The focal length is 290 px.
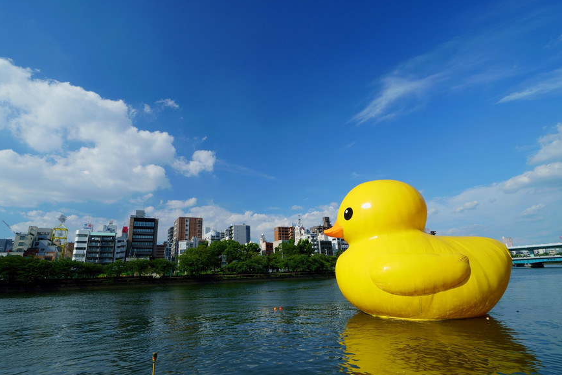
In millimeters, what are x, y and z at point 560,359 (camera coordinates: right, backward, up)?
(9961, -11025, -6193)

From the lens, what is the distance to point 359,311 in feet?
68.4

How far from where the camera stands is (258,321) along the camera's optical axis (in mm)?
19816

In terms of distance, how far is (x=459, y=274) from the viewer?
512 inches

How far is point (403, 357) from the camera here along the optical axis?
35.2 ft

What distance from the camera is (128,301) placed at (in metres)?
36.1

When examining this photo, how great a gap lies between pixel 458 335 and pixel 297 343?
7129 millimetres

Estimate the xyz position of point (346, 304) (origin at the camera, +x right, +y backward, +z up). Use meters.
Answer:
(5.61, -25.58, -10.19)

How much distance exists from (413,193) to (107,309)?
3077cm

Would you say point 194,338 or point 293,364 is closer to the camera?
point 293,364

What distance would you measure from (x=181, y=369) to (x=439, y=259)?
37.3 ft

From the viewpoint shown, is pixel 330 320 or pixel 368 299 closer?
pixel 368 299

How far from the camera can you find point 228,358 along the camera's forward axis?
11.8 m

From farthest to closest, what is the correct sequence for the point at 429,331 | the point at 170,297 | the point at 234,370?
1. the point at 170,297
2. the point at 429,331
3. the point at 234,370

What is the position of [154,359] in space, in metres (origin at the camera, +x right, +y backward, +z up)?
(-3.86, -8.65, -5.24)

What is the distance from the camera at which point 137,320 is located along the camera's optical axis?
22.1 m

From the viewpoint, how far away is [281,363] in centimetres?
1095

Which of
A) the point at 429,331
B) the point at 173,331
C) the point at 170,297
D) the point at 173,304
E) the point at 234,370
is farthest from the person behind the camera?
the point at 170,297

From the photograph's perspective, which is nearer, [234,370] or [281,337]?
[234,370]

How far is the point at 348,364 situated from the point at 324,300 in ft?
67.0

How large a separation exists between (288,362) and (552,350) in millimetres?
10377

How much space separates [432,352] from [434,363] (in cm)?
116

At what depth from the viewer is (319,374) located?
9716 mm
